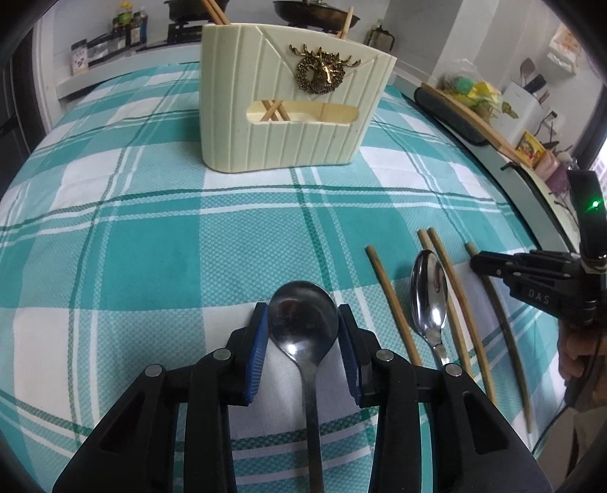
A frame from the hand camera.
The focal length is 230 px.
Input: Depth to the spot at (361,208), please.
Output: Looks like 0.191 m.
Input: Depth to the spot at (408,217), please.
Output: Looks like 0.201 m.
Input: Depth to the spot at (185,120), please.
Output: Looks like 0.224 m.
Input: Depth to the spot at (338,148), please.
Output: Looks like 0.202 m.
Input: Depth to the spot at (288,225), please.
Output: Looks like 0.163 m.
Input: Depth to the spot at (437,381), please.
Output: Looks like 0.062 m.
